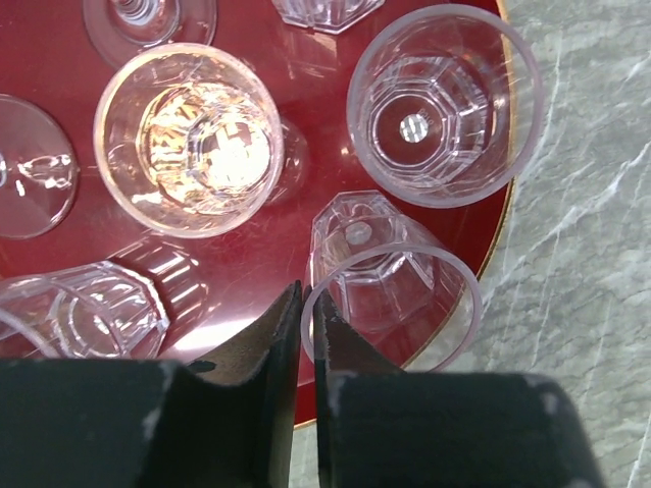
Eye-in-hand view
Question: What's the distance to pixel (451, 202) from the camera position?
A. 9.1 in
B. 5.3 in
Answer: B

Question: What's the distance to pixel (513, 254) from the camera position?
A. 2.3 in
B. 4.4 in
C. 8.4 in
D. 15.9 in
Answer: C

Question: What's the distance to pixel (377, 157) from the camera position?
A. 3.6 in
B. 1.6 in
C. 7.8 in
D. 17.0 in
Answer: C

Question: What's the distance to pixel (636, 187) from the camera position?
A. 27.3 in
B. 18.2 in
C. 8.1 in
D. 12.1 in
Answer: C

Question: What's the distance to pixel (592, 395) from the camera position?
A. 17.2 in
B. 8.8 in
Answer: B

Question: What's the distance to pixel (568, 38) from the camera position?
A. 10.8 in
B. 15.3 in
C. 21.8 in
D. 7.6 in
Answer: D

